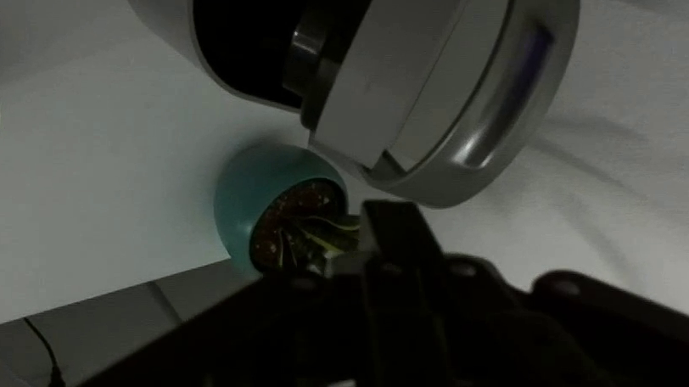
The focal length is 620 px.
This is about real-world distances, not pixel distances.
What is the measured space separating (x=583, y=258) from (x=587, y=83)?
0.645 ft

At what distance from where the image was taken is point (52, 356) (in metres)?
1.01

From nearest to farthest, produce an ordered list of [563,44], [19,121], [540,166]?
[563,44] < [19,121] < [540,166]

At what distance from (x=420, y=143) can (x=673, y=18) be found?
0.50 metres

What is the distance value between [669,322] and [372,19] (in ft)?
0.47

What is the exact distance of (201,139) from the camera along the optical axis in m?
0.65

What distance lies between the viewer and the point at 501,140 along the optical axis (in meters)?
0.23

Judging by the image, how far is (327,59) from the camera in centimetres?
23.7

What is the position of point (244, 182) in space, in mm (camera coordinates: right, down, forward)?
(-103, -12, 633)

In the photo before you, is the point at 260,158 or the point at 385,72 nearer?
the point at 385,72

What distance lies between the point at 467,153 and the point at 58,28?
40.6cm

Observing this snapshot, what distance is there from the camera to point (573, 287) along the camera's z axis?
125mm

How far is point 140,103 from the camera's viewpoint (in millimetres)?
581

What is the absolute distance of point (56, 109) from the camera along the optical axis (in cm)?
53.1

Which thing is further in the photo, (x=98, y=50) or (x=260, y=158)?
(x=260, y=158)

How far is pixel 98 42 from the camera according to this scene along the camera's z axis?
1.723 feet

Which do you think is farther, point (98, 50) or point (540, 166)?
point (540, 166)

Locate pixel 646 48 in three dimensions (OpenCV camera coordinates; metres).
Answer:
(0.296, -0.144, 0.643)

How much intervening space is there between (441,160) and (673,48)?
0.49 m

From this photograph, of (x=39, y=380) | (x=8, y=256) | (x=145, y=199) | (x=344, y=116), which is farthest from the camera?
(x=39, y=380)

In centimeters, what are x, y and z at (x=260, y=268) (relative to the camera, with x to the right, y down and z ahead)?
(-8.6, 7.6, 63.1)

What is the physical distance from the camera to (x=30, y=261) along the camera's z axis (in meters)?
0.60

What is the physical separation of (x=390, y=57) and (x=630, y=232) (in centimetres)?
55.5
